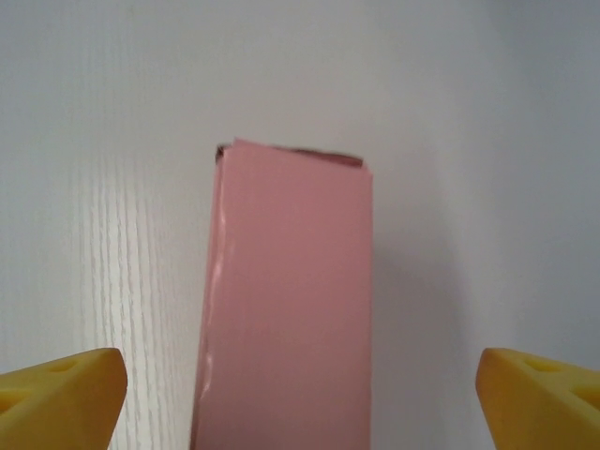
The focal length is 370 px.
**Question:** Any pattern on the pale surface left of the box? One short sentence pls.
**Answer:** It has fine streaky lines like wood grain.

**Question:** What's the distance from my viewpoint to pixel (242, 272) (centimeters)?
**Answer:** Around 8.3 cm

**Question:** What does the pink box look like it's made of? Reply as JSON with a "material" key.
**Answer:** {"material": "cardboard"}

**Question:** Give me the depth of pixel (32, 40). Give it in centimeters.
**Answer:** Around 21.8 cm

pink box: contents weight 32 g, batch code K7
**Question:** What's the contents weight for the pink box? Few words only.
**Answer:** 32 g

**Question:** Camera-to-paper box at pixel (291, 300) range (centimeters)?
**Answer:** Around 8.4 cm

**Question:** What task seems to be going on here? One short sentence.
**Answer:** The gripper seems to be lining up to grasp the pink box.

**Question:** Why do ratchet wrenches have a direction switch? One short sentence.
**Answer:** It lets you choose whether the ratchet drives the fastener clockwise or counterclockwise.

